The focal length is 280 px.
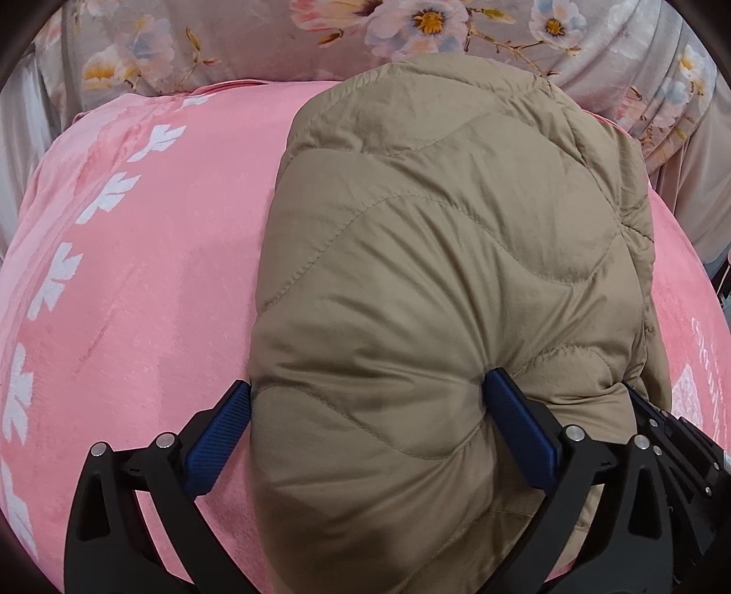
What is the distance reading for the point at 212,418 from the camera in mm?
78

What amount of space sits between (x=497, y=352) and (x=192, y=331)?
17.6cm

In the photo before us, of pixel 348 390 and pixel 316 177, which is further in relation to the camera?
pixel 316 177

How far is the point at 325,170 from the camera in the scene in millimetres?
114

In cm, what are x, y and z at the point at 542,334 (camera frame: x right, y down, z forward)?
(6.9, 1.5, 9.4)

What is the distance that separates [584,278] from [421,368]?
0.081m

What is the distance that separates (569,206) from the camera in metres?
0.099

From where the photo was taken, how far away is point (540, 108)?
0.380 ft

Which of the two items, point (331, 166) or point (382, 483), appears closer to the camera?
point (382, 483)

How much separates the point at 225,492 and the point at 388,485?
0.319 ft

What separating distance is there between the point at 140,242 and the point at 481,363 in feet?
0.968

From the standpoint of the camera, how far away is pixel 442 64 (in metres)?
0.131

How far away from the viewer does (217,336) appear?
0.519ft

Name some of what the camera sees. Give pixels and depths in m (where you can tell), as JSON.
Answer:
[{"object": "grey floral fabric", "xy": [411, 32]}, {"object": "tan quilted puffer jacket", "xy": [448, 255], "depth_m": 0.094}, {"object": "pink blanket", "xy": [151, 273], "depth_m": 0.184}]

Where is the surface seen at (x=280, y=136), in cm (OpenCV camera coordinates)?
(-11.2, -21.0, 31.5)

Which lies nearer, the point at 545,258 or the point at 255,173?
the point at 545,258

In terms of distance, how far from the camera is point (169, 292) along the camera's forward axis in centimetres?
17.5

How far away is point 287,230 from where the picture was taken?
111 mm
